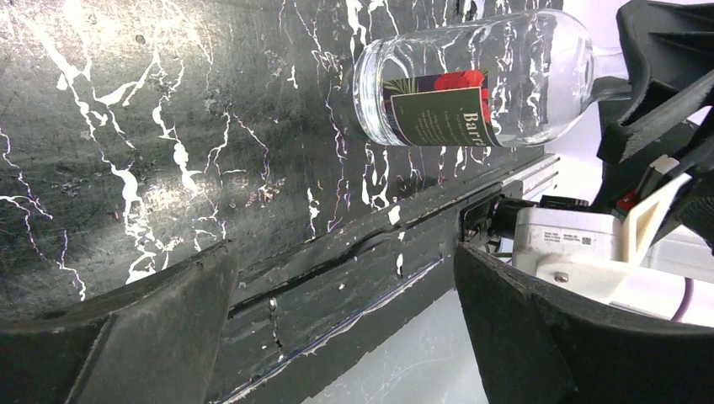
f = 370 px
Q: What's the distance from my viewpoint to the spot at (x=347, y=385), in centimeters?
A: Roughly 38.1cm from the viewpoint.
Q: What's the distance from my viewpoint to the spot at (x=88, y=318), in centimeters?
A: Roughly 7.0cm from the viewpoint.
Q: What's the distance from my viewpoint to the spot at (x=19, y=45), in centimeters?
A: Roughly 16.5cm from the viewpoint.
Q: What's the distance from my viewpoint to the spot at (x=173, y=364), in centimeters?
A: Roughly 9.6cm from the viewpoint.
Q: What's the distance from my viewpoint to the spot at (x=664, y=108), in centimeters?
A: Roughly 15.8cm from the viewpoint.
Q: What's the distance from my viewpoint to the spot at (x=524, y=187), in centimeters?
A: Roughly 64.1cm from the viewpoint.
